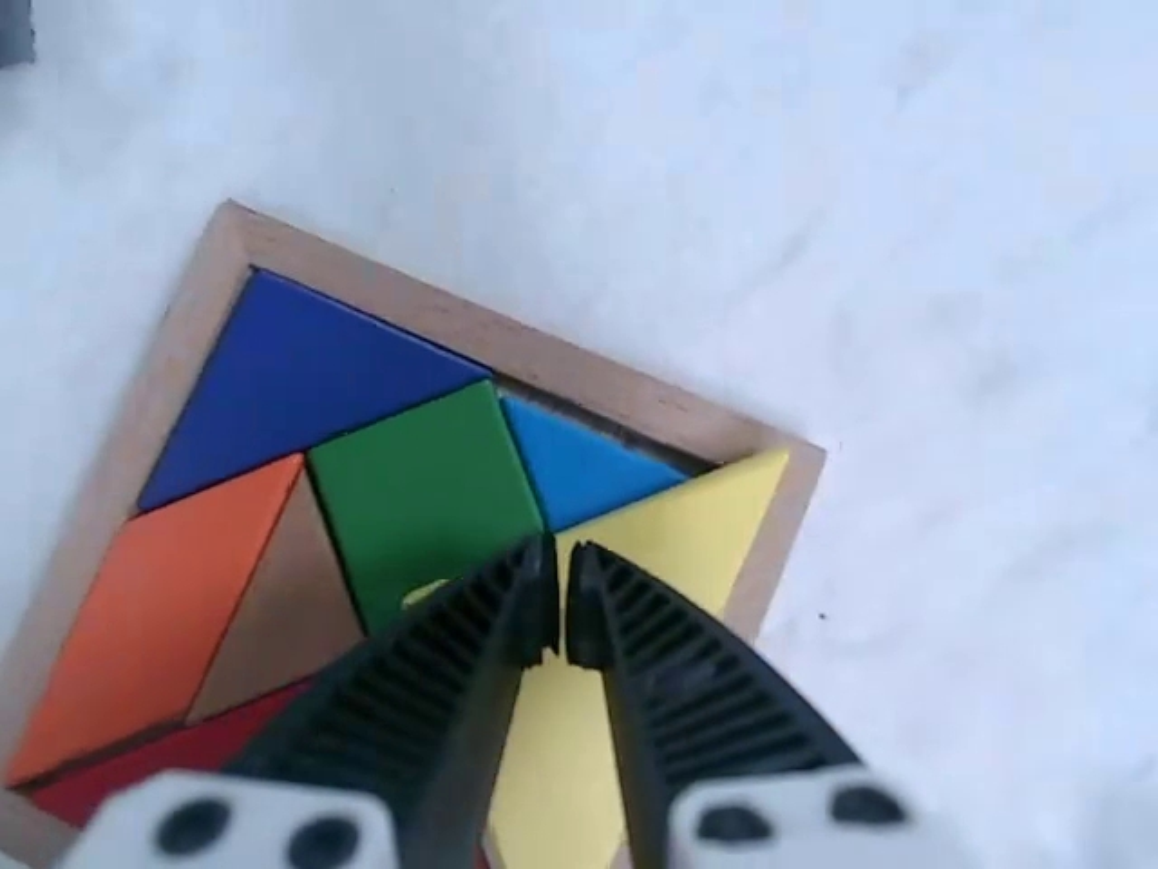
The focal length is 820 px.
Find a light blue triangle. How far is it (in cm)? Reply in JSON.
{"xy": [579, 467], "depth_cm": 15.6}
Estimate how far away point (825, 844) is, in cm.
7.2
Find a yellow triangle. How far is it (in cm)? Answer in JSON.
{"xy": [679, 545], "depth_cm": 15.6}
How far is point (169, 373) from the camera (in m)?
0.161
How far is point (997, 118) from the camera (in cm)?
18.0
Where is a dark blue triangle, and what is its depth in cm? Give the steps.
Pixel: (292, 381)
Endpoints: (249, 278), (314, 444)
Size in pixels = sqrt((314 - 249)^2 + (444 - 278)^2) = 178 px
Real size ≈ 3.5 cm
Distance = focal length * real size / size in pixels = 820 * 3.5 / 178 = 16.1 cm
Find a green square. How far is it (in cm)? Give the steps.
Pixel: (426, 491)
Endpoints: (336, 542), (525, 468)
Size in pixels = sqrt((525 - 336)^2 + (542 - 468)^2) = 203 px
Real size ≈ 3.8 cm
Distance = focal length * real size / size in pixels = 820 * 3.8 / 203 = 15.3 cm
